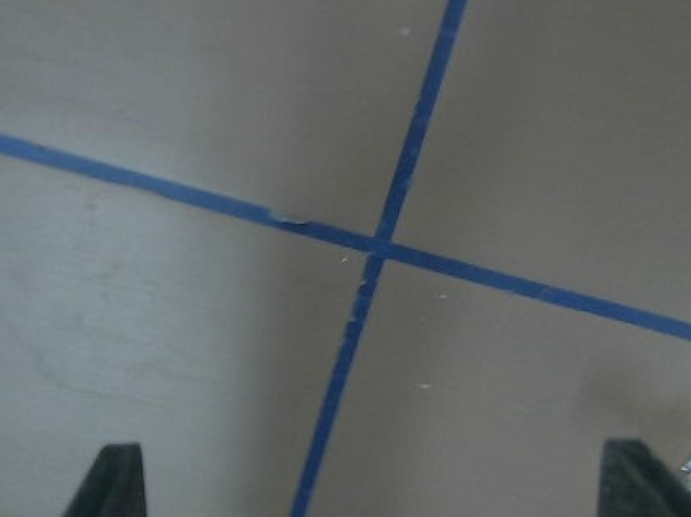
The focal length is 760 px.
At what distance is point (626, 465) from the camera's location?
133 mm

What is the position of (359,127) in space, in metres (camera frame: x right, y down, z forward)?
(0.007, -0.070, 0.407)

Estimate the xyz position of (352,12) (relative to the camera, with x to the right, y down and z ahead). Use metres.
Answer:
(0.004, -0.126, 0.392)

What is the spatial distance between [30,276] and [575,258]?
1.001ft

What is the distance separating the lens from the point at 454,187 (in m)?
0.420

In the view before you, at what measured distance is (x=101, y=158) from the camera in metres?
0.399

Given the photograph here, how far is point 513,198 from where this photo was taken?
42.4cm

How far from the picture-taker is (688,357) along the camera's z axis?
0.458 meters

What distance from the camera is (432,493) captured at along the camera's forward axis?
0.467m

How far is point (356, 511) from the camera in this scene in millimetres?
466

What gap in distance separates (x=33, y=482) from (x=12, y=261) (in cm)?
13.7

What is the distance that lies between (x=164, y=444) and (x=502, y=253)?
8.91 inches

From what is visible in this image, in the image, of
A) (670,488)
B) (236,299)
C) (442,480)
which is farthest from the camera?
(442,480)

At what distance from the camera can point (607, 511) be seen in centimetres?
14.2

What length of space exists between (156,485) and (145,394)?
6.0 cm

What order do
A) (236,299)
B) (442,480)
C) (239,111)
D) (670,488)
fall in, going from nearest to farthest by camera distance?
(670,488) < (239,111) < (236,299) < (442,480)

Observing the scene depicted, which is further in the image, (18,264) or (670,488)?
(18,264)

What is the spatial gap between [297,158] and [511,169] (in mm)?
117

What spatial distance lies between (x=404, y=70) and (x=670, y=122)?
5.87 inches

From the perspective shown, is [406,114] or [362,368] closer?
[406,114]

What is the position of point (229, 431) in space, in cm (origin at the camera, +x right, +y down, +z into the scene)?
(-6.9, 10.3, 44.6)

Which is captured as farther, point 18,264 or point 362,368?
point 362,368

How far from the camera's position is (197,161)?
40.4 centimetres
